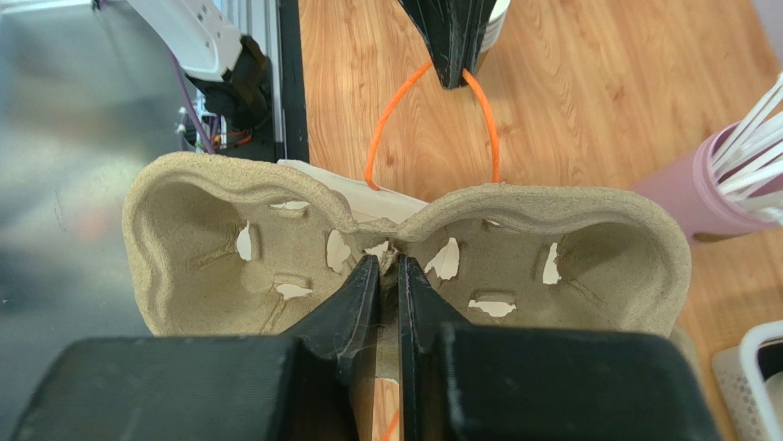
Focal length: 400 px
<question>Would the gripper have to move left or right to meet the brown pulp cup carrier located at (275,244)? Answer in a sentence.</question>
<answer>With the gripper as reference, the brown pulp cup carrier located at (275,244) sits to the left.</answer>
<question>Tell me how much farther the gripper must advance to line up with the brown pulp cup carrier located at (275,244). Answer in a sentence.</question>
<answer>Looking down the gripper's axis, the fingertips are behind the brown pulp cup carrier located at (275,244) by 0.031m.</answer>
